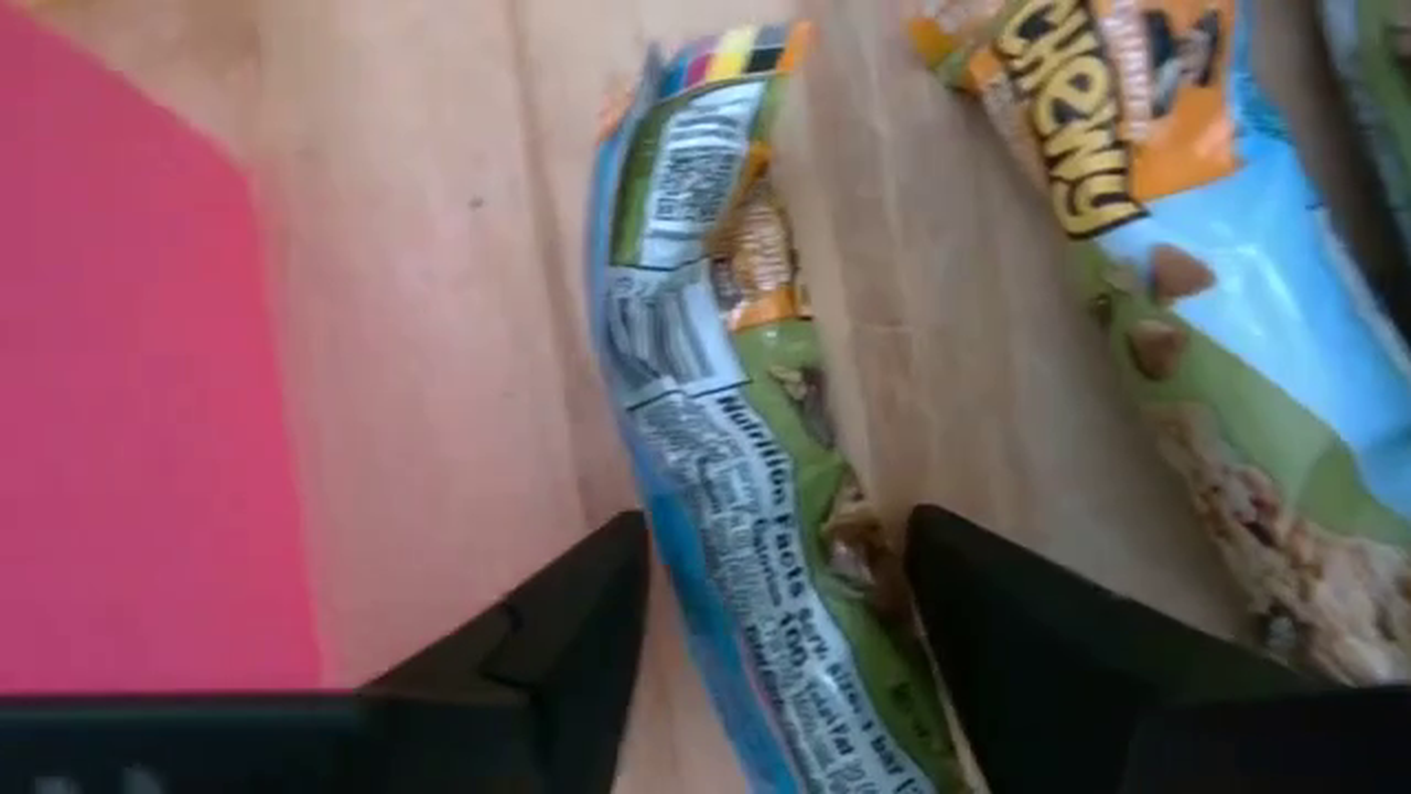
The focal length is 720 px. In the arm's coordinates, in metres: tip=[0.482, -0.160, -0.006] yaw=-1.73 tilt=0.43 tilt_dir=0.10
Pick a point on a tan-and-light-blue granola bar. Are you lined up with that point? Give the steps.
Tan-and-light-blue granola bar: pixel (728, 398)
Where the gripper would land: (777, 528)
Error right in the picture ≈ -0.004 m
Error up in the picture ≈ 0.018 m
Picture right, in the arm's axes = (cos(yaw), sin(yaw)) = (cos(-1.73), sin(-1.73)) = (-0.159, -0.987)
Picture up, in the arm's axes = (-sin(yaw), cos(yaw)) = (0.987, -0.159)
Move = error right × picture right + error up × picture up = -0.004 × (-0.159, -0.987) + 0.018 × (0.987, -0.159) = (0.018, 0.001) m
New position = tip + move = (0.482, -0.160) + (0.018, 0.001) = (0.500, -0.159) m
Distance to move = √(0.018² + 0.001²) = 0.018 m
Lined up (within 0.02 m)? 0.018 < 0.02, so yes
